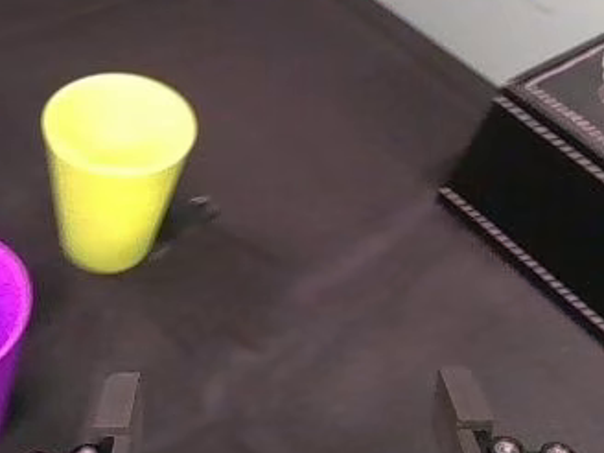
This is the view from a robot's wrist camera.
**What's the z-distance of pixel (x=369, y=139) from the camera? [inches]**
19.1 inches

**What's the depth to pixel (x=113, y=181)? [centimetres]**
29.1 centimetres

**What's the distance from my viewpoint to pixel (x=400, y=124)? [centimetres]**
50.3 centimetres

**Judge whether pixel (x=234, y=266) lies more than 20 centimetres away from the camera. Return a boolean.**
True

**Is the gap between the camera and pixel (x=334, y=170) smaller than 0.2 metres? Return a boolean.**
False

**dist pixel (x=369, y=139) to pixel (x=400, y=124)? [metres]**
0.032 metres

